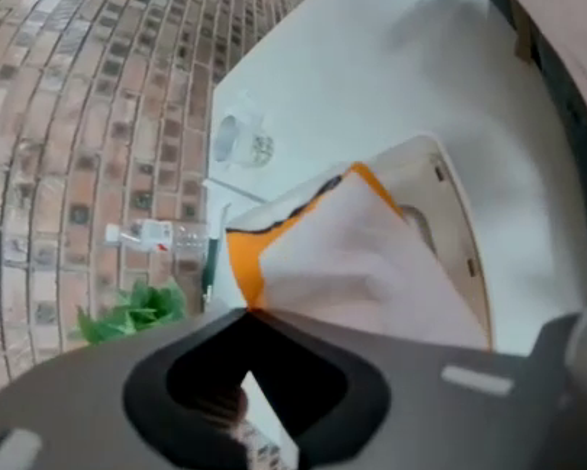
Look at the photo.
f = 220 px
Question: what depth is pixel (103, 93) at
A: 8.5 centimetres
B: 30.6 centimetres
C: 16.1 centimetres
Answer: B

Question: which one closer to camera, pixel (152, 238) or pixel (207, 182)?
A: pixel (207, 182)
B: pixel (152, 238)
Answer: B

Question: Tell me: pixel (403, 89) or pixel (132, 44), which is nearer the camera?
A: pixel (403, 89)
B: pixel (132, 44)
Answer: A

